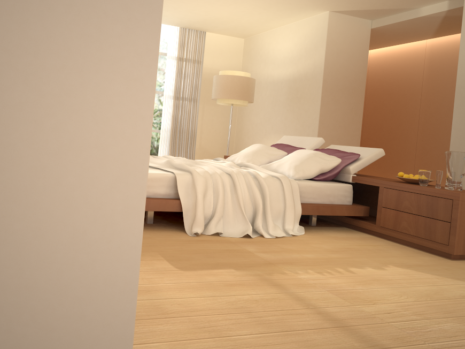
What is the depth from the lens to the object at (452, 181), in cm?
401.0
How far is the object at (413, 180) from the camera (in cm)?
447.4
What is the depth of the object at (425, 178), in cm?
422.2
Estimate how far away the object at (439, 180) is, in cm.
407.6
